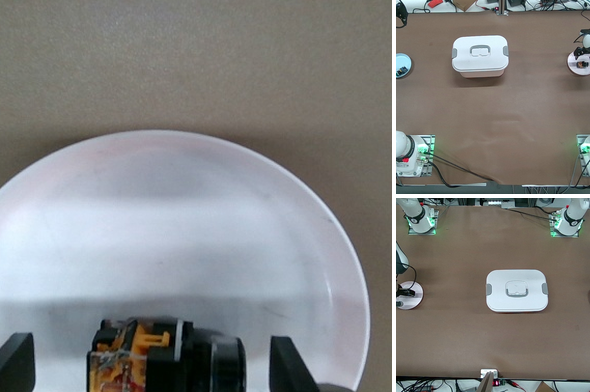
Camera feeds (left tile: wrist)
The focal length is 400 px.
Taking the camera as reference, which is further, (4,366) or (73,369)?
(73,369)

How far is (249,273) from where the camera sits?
0.188 m

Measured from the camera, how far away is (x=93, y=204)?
0.175 metres

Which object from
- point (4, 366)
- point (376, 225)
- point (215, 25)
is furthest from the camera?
point (376, 225)

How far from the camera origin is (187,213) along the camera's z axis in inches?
7.03

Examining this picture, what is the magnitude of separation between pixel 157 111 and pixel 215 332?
10.8 centimetres

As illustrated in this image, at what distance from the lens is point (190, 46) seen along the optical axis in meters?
0.166

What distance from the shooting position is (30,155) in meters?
0.171

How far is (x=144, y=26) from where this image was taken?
0.535 ft

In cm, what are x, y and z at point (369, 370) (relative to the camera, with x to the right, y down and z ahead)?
(8.8, 8.9, 20.5)

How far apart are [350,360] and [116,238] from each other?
120 millimetres

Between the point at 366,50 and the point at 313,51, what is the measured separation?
2.3 cm

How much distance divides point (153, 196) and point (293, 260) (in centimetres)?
7.0

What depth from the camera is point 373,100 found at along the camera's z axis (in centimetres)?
17.6

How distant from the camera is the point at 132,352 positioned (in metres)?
0.168

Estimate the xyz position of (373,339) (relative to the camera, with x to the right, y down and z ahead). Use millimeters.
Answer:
(88, 72, 201)

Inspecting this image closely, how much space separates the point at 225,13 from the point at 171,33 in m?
0.023

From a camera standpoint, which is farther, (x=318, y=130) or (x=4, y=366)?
(x=318, y=130)

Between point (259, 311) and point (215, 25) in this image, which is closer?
point (215, 25)

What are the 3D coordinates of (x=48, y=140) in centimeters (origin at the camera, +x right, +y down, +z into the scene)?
(-6.3, -2.4, 17.0)

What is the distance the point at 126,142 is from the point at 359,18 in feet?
0.359

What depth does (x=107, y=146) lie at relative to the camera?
156 mm

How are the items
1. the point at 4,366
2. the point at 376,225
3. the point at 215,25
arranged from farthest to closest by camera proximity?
the point at 376,225, the point at 215,25, the point at 4,366
